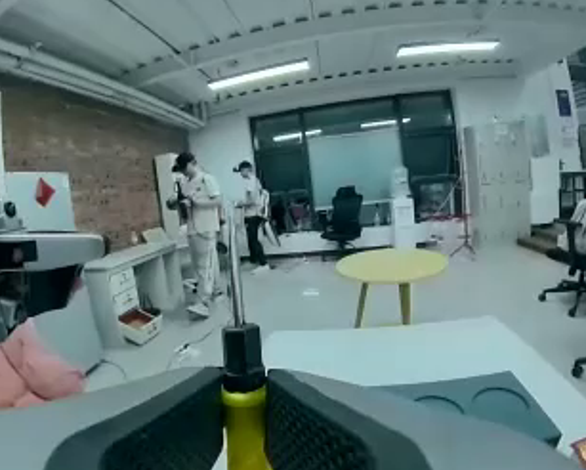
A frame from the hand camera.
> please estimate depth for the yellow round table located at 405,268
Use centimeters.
Depth: 147.7 centimeters.
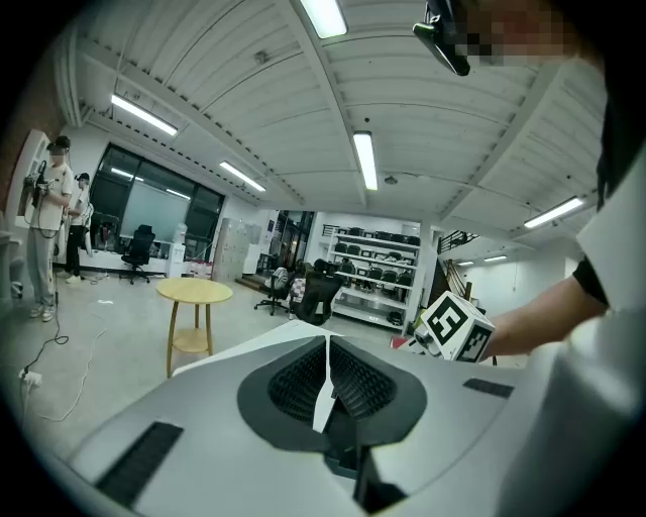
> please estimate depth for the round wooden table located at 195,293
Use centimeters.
Depth: 89.7 centimeters.
